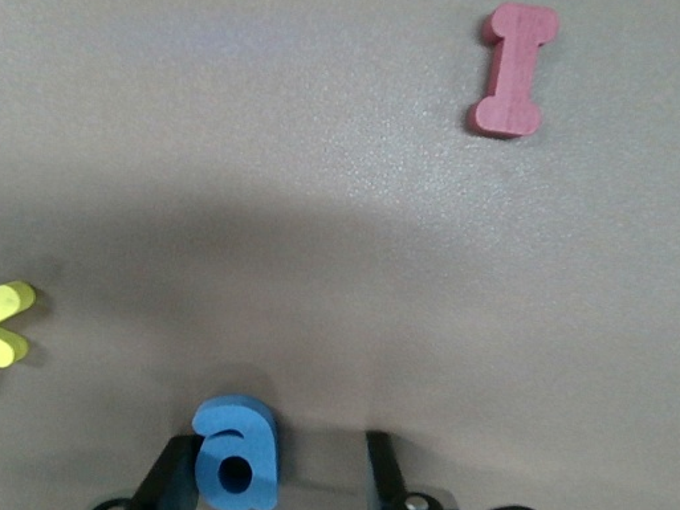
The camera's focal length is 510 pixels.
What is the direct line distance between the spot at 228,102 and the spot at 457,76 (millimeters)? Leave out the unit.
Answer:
62
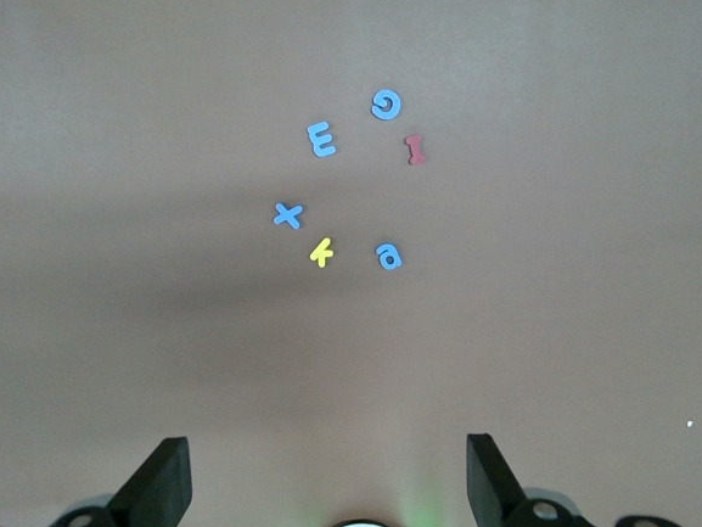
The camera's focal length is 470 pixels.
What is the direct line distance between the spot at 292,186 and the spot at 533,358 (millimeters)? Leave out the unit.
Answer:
384
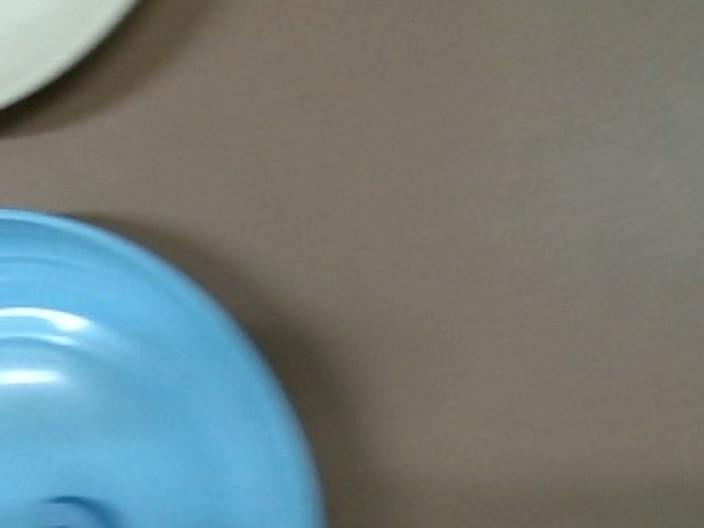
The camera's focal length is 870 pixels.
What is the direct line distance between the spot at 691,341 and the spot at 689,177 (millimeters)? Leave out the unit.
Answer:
46
